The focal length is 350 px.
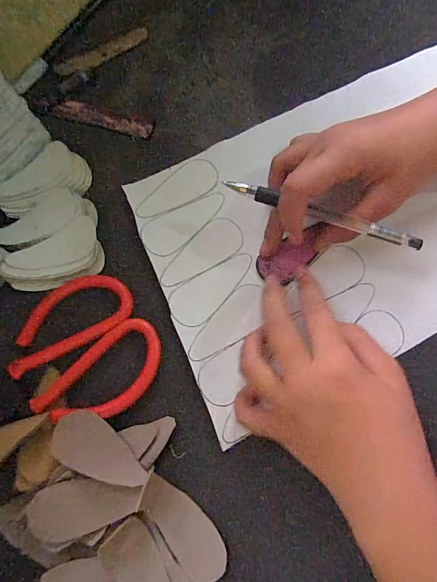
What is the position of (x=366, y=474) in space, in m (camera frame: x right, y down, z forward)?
(0.084, 0.103, 0.197)

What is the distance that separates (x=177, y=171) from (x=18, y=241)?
0.436ft

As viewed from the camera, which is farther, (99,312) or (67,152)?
(67,152)

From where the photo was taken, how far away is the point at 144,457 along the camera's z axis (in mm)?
228

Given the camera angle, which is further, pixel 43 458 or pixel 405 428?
pixel 43 458

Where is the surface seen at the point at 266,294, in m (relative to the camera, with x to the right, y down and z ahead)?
(0.032, 0.003, 0.232)

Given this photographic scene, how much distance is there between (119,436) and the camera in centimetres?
23.5

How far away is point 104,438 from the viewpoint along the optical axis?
23.3 centimetres

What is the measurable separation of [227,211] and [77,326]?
14.0cm

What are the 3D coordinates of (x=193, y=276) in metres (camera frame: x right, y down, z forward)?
(-0.019, -0.011, 0.262)

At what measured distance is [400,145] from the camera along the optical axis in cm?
21.2

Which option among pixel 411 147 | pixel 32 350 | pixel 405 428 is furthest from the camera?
pixel 32 350

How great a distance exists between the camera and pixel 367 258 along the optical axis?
10.02 inches

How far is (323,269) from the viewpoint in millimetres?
257

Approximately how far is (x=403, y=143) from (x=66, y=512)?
12.10 inches

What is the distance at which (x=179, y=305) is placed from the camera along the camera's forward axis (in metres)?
0.255

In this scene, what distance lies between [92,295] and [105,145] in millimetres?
128

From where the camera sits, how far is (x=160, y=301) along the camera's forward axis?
10.08 inches

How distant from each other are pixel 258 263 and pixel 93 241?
124 mm

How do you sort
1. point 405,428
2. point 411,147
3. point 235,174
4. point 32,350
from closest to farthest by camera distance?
point 405,428, point 411,147, point 32,350, point 235,174

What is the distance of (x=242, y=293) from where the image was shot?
0.259m

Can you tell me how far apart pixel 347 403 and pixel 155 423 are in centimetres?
12.5

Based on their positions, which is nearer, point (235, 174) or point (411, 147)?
point (411, 147)
